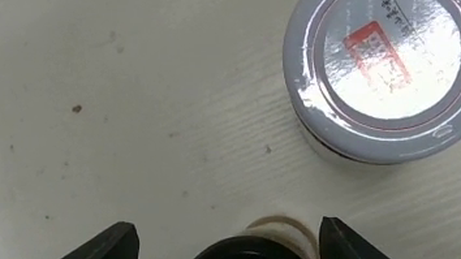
The distance from the fingertips to the round cap at [393, 51] is 0.070m.
